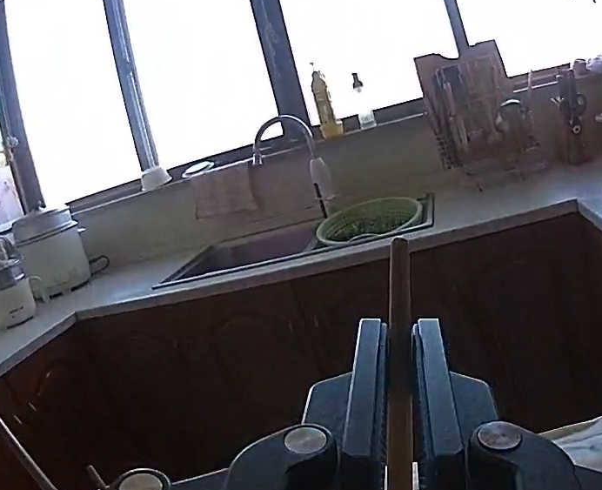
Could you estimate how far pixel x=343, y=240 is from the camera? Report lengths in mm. 1399 millimeters
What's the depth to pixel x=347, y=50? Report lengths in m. 1.849 meters
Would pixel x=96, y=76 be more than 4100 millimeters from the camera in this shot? no
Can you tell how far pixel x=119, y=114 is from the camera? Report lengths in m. 2.132 meters
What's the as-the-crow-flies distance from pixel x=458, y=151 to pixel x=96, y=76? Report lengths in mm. 1554 millimeters
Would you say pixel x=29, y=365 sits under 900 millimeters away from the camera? no
